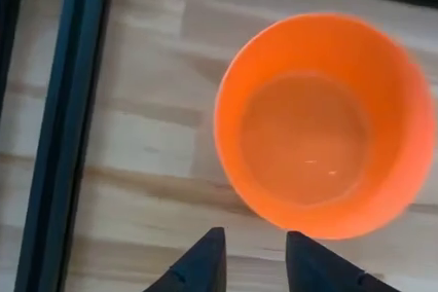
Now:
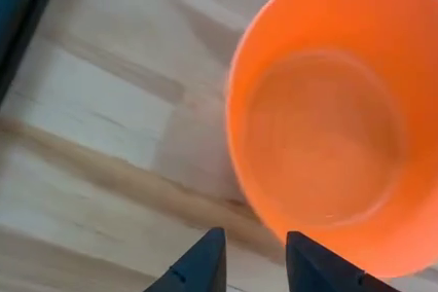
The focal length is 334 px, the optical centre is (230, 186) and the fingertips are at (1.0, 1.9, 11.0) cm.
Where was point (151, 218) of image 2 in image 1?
[199, 212]
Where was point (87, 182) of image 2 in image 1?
[151, 196]
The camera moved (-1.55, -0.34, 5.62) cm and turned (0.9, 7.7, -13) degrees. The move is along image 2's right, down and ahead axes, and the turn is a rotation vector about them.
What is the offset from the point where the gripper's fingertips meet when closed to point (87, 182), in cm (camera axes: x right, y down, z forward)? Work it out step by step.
Same point in image 1: (151, 196)
Lens distortion: small
Corrected for the turn = (151, 196) rotated by (-0.9, -7.7, 13) degrees = (101, 178)
Shift in x = 101 - 87 = 14 px
Pixels from centre = 101 - 230 = -129 px
Depth = (focal length * move right - pixels from centre * move ahead) / shift = (334 * (-1.55) - (-129) * 5.62) / 14 = (-517.7 - (-724.98)) / 14 = 207.28 / 14 = 14.8 cm
Right of the camera = (x - centre x) * depth / focal length = (87 - 230) * 14.8 / 334 = -6.3 cm
Down from the camera = (y - centre y) * depth / focal length = (182 - 186) * 14.8 / 334 = -0.2 cm
Offset = (right, down, depth) - fingertips = (-6.3, -0.2, 14.8) - (1.0, 1.9, 11.0) = (-7.3, -2.1, 3.8) cm
Between the fingers? no
